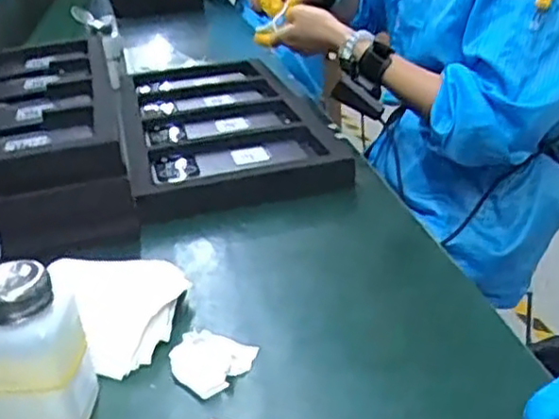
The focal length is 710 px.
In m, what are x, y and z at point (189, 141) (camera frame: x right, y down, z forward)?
(-0.099, -0.075, 0.785)

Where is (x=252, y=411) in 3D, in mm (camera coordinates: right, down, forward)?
(-16, 121, 426)

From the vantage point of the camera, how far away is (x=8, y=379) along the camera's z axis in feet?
1.266

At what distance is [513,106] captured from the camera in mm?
770

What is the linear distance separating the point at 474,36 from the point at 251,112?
28.0 centimetres

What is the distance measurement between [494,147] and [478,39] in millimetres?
123

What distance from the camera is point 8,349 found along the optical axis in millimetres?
379

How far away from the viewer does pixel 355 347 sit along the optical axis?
1.562 ft

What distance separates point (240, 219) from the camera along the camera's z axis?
0.655 meters

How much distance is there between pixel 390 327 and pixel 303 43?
21.43 inches

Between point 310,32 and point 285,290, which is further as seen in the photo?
point 310,32

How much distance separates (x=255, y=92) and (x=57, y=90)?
0.262 meters

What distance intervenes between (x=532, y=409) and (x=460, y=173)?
60.0cm

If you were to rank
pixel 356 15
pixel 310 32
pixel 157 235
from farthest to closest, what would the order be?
pixel 356 15
pixel 310 32
pixel 157 235

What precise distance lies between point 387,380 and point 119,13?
1470 mm

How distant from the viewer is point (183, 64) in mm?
1126

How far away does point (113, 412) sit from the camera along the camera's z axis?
438mm

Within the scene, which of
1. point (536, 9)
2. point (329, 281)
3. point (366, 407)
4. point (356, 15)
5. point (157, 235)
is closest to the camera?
point (366, 407)

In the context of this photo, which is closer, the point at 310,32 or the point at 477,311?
the point at 477,311

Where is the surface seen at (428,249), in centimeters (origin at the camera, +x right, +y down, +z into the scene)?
(12.0, 3.2, 56.8)

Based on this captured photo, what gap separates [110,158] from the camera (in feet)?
1.943

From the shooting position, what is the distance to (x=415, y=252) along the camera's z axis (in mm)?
561

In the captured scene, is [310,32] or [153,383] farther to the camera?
[310,32]
